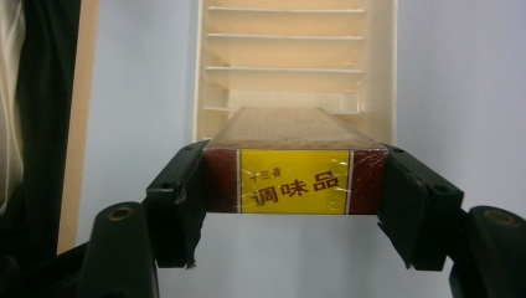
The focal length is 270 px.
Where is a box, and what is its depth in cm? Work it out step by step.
Position in the image: (294, 164)
Edges: (205, 159), (383, 162)
Size in pixels = √((383 − 205)² + (162 − 159)²) = 178 px
True size ≈ 5.6 cm
Depth = focal length × true size / size in pixels = 270 × 5.6 / 178 = 8.5 cm
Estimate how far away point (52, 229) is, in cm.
34.2
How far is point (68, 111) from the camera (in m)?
0.30
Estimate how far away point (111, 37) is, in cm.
27.5
